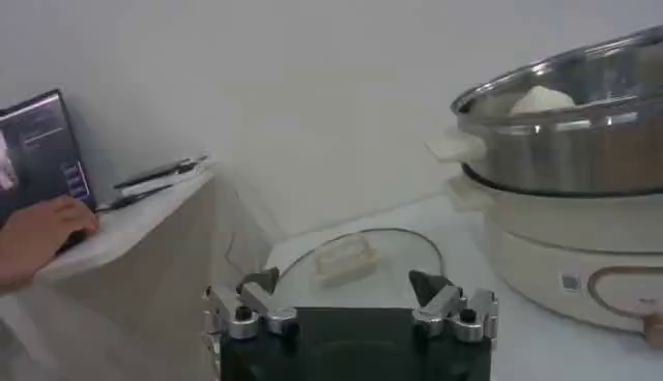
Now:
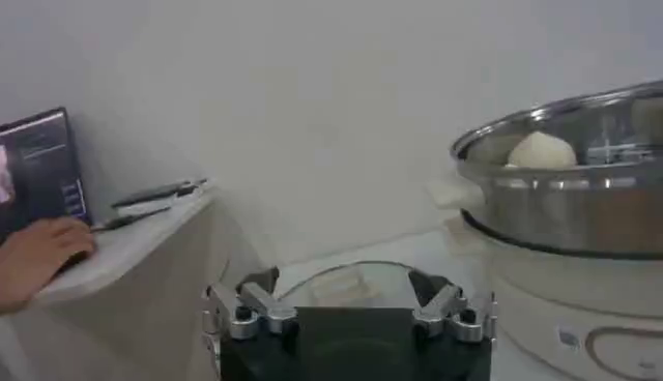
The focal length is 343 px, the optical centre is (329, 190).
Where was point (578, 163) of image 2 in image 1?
[579, 115]
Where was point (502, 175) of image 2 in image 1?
[503, 123]
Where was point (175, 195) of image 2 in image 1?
[176, 172]
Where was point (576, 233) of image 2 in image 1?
[577, 175]
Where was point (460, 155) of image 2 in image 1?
[461, 111]
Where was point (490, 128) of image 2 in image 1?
[490, 86]
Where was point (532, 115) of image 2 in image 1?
[534, 70]
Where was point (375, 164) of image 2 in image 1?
[375, 132]
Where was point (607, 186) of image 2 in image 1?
[608, 124]
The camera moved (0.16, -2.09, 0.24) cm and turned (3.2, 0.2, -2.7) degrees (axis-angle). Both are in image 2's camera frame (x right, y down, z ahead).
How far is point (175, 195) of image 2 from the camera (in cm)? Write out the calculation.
Match in image 1: (176, 172)
Lens distortion: small
Without the rotation = (176, 172) rotated by (-3.2, -0.2, 2.7) degrees = (175, 184)
Disparity in y = 184 - 195 = -11 px
Pixels from centre = 184 - 190 = -6 px
Depth = (focal length * move down - pixels from centre * move ahead) / disparity = (343 * (-2.09) - (-6) * 0.24) / (-11) = (-716.87 - (-1.44)) / (-11) = -715.43 / (-11) = 65.0 cm
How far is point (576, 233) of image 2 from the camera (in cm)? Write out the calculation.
Match in image 1: (577, 175)
Lens distortion: small
Without the rotation = (577, 175) rotated by (-3.2, -0.2, 2.7) degrees = (575, 206)
Disparity in y = 206 - 233 = -27 px
Pixels from centre = 206 - 190 = 16 px
Depth = (focal length * move down - pixels from centre * move ahead) / disparity = (343 * (-2.09) - 16 * 0.24) / (-27) = (-716.87 - 3.84) / (-27) = -720.71 / (-27) = 26.7 cm
